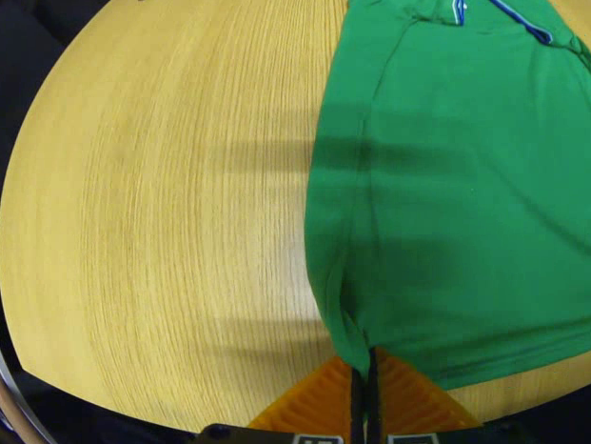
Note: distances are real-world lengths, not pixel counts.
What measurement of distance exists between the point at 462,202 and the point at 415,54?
11.2 centimetres

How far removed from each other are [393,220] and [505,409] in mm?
157

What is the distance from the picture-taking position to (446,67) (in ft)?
0.497

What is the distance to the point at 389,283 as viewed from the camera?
141 mm

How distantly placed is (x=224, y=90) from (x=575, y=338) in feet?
0.946

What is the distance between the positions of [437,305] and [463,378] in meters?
0.053

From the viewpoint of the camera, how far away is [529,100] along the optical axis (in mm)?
140

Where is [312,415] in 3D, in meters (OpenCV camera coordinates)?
(0.001, 0.071, 0.080)

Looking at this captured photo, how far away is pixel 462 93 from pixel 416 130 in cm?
4.5

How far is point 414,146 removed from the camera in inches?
5.90

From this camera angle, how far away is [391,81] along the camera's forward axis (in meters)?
0.157

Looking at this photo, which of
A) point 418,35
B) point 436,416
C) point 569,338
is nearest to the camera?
point 436,416

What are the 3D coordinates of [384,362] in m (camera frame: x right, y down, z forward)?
(0.034, 0.068, 0.112)

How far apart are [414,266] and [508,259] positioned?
55mm

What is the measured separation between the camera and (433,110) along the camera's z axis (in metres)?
0.151

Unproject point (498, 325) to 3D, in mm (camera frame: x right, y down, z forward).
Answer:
(104, 63, 125)

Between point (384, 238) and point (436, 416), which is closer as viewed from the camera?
point (436, 416)

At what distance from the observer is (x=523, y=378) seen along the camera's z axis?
12.1 cm

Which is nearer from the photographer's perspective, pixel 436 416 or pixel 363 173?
pixel 436 416

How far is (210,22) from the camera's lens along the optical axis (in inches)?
6.42

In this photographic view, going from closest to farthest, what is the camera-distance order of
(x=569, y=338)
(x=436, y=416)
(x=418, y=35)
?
(x=436, y=416), (x=569, y=338), (x=418, y=35)

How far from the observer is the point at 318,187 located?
0.156m

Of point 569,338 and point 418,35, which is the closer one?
point 569,338
